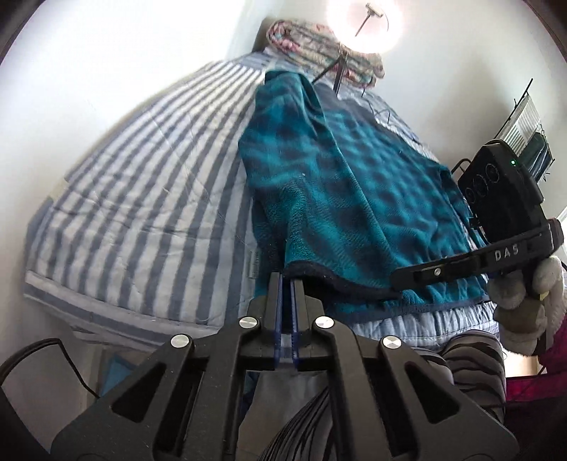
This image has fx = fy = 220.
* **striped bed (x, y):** (142, 199)
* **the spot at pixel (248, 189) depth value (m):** 0.234
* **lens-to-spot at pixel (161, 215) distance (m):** 0.178
